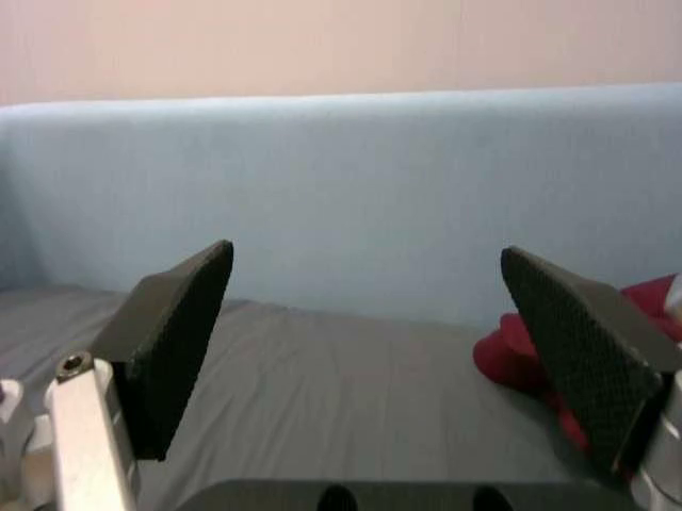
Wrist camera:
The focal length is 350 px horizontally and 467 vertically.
point (653, 334) range from camera: 81 mm
distance camera to point (665, 481): 73 mm
nearer to lens (point (176, 66) / point (337, 394)): point (337, 394)
point (508, 425) depth estimate: 428 mm
